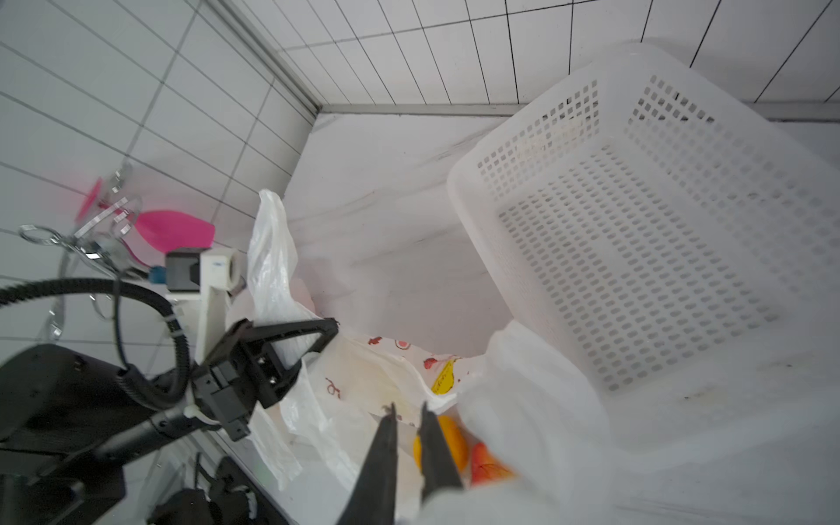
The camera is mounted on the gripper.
Q: What's the remaining forward stroke to the white perforated basket at (637, 228)?
A: 29.7 cm
Q: can u tell if the white perforated basket at (637, 228) is left or right of gripper
A: right
